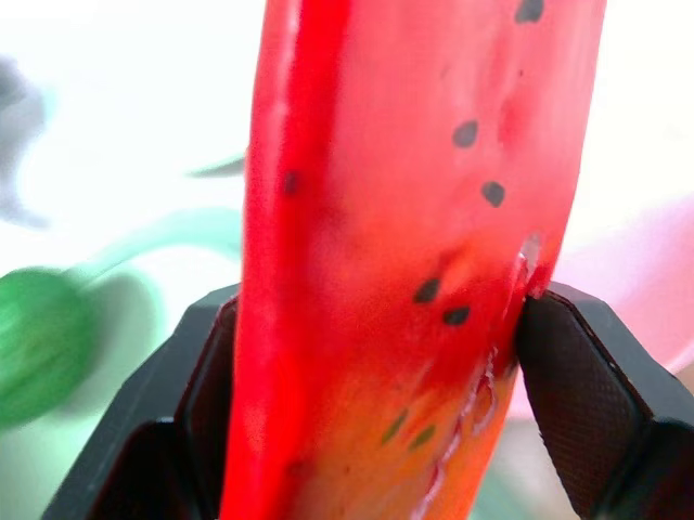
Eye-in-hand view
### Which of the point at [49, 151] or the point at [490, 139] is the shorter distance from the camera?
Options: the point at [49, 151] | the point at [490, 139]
the point at [490, 139]

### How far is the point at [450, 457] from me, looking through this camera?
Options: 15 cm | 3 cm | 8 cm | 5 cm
8 cm

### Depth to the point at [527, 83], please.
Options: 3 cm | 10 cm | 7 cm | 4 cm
7 cm

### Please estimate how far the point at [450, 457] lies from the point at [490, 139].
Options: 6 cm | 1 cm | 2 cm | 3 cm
6 cm

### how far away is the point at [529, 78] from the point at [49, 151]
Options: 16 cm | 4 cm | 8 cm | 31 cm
31 cm

